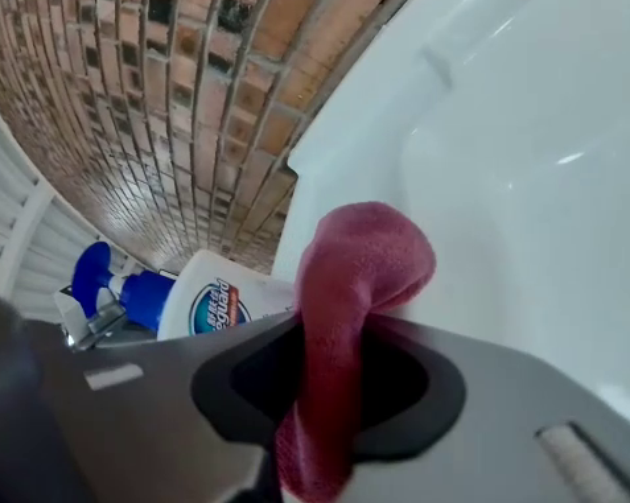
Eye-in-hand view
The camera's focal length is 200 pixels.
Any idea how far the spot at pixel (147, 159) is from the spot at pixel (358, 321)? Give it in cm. 66.2 centimeters
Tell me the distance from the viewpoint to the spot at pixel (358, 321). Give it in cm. 8.6 centimeters
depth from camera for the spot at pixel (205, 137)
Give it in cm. 34.5 centimeters
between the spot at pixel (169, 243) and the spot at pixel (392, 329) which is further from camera The spot at pixel (169, 243)
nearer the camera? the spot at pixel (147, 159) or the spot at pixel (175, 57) The spot at pixel (175, 57)
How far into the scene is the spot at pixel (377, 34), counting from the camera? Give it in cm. 14.1 centimeters
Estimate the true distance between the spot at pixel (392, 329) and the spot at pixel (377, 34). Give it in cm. 28.9 centimeters
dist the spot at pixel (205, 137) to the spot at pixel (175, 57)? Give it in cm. 17.0 centimeters
